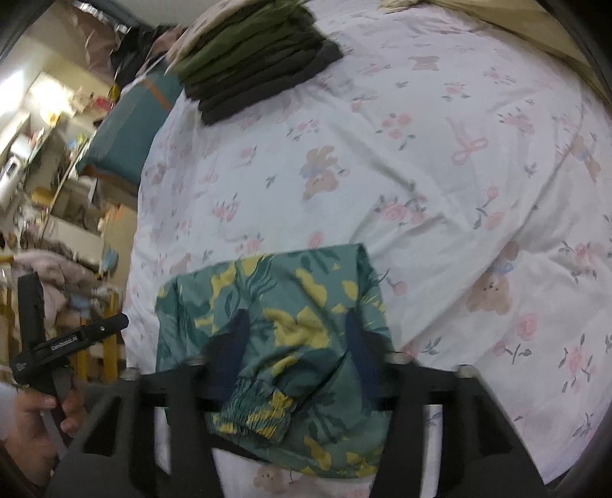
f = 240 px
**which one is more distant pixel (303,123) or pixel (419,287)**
pixel (303,123)

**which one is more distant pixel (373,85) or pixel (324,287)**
pixel (373,85)

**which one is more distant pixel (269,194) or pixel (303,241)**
pixel (269,194)

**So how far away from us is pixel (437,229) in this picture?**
17.9cm

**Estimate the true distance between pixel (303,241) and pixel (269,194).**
9.0cm

